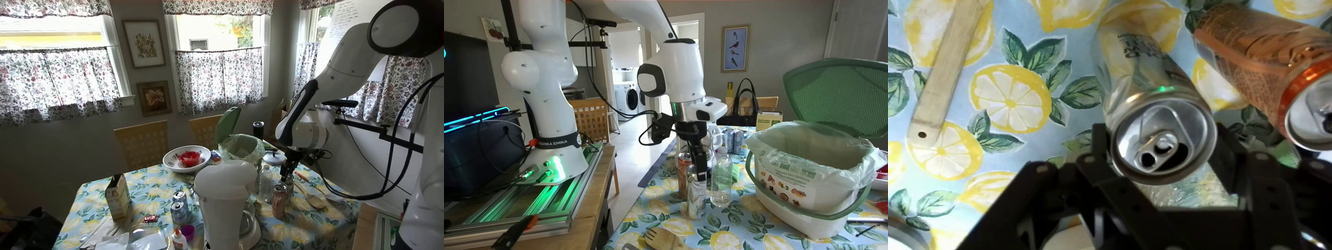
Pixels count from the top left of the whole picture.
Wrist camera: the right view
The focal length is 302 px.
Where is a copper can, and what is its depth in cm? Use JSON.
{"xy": [1282, 52], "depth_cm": 16.8}
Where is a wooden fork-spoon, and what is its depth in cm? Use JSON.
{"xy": [945, 65], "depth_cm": 27.1}
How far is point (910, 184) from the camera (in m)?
0.34
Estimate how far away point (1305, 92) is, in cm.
15.1
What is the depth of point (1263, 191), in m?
0.09
